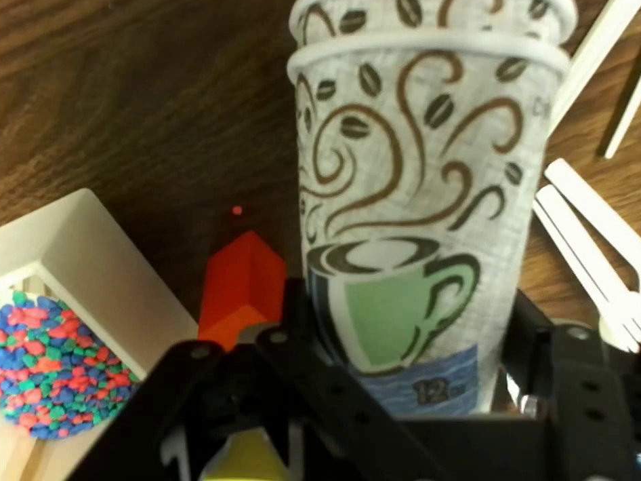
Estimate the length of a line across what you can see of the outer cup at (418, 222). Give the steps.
True size ≈ 6.1 cm
Opposite edges: (300, 224), (528, 221)
Size in pixels = sqrt((528 - 300)^2 + (224 - 221)^2) = 228 px
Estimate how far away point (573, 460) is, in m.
0.07
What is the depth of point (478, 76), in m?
0.11
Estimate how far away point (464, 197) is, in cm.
11.9
